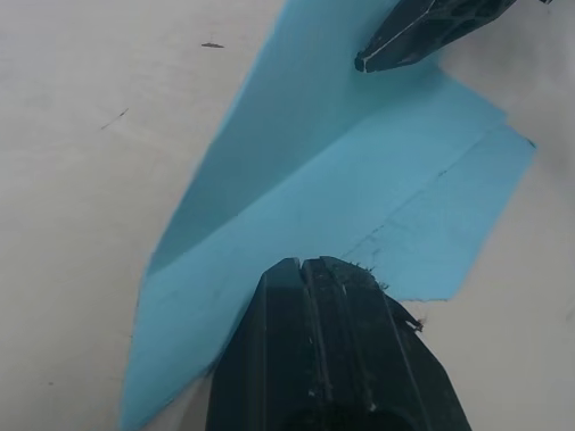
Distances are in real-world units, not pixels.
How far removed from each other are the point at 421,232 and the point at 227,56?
0.093 meters

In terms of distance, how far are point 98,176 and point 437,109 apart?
0.346 feet

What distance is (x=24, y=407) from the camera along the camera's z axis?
0.080 meters

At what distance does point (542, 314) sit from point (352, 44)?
8.3 centimetres

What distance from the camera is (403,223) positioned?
0.116m

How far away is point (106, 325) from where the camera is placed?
0.290 ft

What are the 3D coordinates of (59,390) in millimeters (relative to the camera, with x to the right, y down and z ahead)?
(-43, 33, 82)

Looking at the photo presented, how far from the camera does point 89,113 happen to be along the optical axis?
13.3cm

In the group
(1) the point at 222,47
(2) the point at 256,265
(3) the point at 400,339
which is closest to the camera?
(3) the point at 400,339

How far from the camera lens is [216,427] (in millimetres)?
62

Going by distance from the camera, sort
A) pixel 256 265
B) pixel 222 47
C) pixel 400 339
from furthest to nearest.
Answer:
pixel 222 47, pixel 256 265, pixel 400 339

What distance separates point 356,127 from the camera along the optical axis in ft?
0.434

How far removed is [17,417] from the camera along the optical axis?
0.079 meters

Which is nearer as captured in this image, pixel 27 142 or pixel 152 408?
pixel 152 408

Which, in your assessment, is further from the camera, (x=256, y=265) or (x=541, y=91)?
(x=541, y=91)

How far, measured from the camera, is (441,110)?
147mm

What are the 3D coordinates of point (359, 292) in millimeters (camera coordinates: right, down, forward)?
(11, 12, 72)

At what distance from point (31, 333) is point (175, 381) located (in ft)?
0.108

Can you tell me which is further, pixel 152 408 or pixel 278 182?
pixel 278 182

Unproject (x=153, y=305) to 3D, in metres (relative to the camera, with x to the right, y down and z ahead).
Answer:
(-0.027, 0.018, 0.090)

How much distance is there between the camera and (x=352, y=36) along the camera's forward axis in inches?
4.48

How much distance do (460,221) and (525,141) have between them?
49 mm
